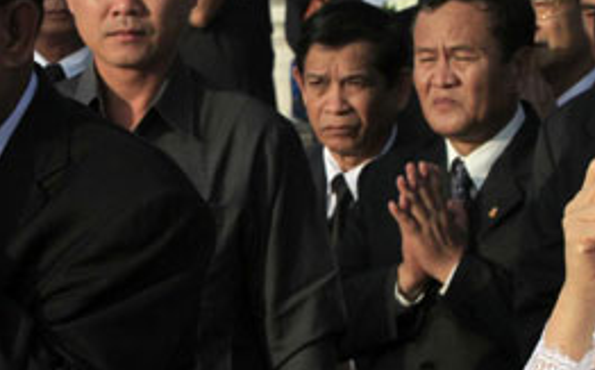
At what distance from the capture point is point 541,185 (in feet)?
15.1

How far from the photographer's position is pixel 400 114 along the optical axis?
635 centimetres

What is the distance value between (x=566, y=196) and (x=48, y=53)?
157 centimetres

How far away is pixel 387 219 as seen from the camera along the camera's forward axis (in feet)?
16.3

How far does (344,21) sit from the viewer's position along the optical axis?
5.53m

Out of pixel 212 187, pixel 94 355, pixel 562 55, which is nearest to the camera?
pixel 94 355

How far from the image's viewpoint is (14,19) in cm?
278

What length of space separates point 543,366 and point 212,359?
49.6 inches

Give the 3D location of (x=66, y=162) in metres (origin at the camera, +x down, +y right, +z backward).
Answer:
(-0.03, -0.31, -2.71)

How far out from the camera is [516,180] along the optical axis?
474 centimetres

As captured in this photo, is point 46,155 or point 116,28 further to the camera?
point 116,28

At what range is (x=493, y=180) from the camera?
4.77 meters

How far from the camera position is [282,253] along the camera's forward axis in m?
4.04

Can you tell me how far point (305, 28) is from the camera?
5643mm

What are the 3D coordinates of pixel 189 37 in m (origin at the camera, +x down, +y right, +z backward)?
(-0.69, -0.50, -9.42)

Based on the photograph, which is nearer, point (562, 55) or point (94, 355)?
point (94, 355)

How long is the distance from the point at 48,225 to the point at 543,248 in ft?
6.74

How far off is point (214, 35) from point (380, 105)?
3.95 m

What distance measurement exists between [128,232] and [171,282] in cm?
9

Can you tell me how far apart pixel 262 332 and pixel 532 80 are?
6.13 ft

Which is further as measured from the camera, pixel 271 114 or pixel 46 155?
pixel 271 114

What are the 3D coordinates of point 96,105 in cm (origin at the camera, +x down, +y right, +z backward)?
(-17, -43, -428)

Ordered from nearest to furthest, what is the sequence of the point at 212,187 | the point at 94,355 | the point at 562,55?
the point at 94,355
the point at 212,187
the point at 562,55
